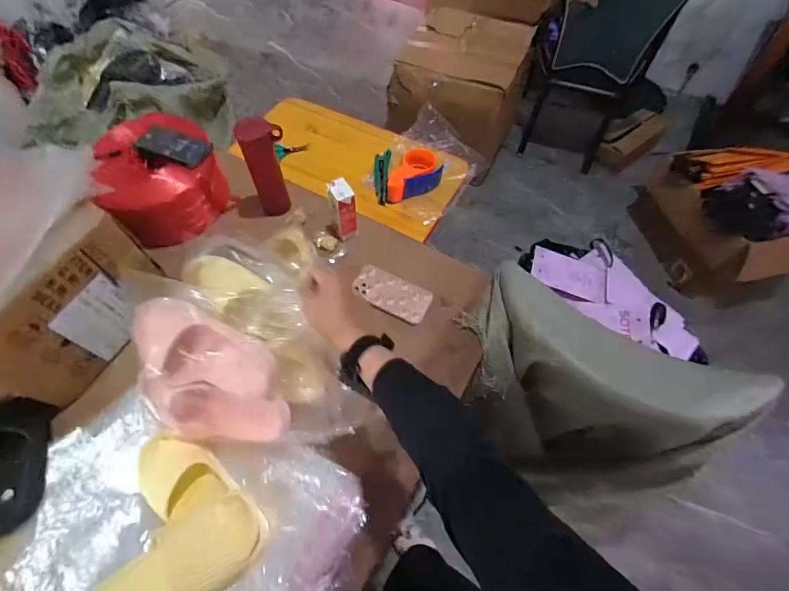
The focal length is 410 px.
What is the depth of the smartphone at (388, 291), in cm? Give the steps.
Edges: (355, 278), (427, 312)
Real size parallel to the image plane: about 16.3 cm
Size in pixels = sqrt((427 - 355)^2 + (312 - 278)^2) = 80 px
Depth = focal length * real size / size in pixels = 410 * 16.3 / 80 = 83.5 cm
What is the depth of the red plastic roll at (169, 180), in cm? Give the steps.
Edges: (93, 179), (226, 179)
Real size parallel to the image plane: about 29.9 cm
Size in pixels = 226 - 93 = 133 px
Depth = focal length * real size / size in pixels = 410 * 29.9 / 133 = 92.2 cm
